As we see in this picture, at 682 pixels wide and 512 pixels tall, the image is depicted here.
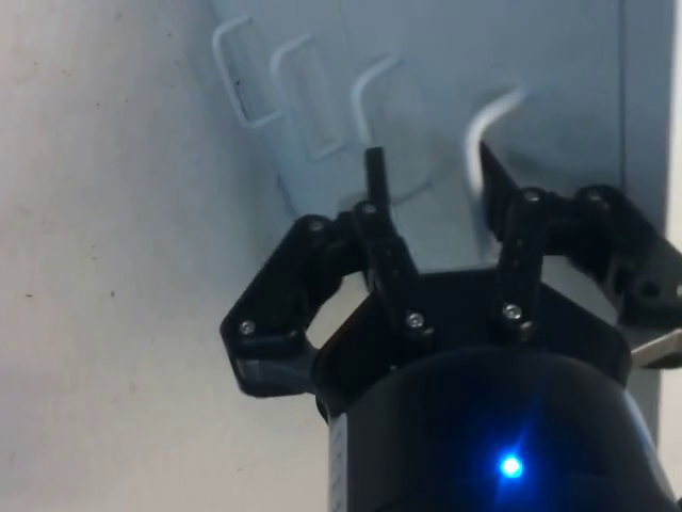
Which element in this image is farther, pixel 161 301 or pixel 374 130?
pixel 161 301

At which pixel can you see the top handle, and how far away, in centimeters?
[493, 113], 23.2 centimeters

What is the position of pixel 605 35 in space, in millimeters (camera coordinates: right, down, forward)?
(74, -65, 184)

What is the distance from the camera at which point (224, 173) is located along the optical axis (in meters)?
0.493

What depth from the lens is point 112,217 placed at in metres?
0.461

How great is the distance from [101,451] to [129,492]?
0.057 meters

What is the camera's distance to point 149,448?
56.5cm

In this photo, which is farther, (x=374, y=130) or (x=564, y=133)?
(x=374, y=130)

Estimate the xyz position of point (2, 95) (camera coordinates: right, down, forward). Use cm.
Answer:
(-20.5, -10.4, 39.4)

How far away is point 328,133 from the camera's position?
38.2cm

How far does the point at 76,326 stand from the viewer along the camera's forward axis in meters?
0.482

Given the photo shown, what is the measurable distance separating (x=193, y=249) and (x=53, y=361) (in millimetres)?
130

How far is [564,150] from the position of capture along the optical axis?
223 millimetres

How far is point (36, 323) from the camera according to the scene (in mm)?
464

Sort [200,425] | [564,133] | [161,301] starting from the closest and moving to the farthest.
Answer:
[564,133]
[161,301]
[200,425]

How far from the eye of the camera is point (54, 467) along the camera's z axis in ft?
1.713

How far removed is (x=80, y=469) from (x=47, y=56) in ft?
1.074

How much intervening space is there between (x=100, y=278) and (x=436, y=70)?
1.040 feet
